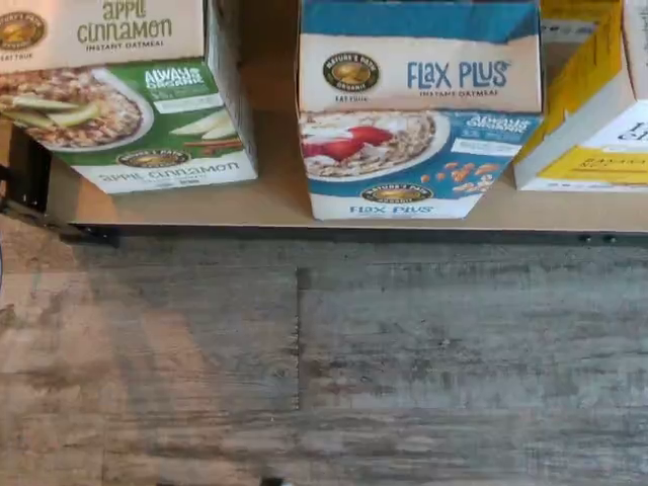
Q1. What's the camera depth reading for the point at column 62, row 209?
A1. 20.0 in

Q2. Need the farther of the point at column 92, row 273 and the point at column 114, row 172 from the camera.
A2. the point at column 92, row 273

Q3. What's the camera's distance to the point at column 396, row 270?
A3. 22.8 in

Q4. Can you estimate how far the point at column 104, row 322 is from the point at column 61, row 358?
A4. 2.0 in

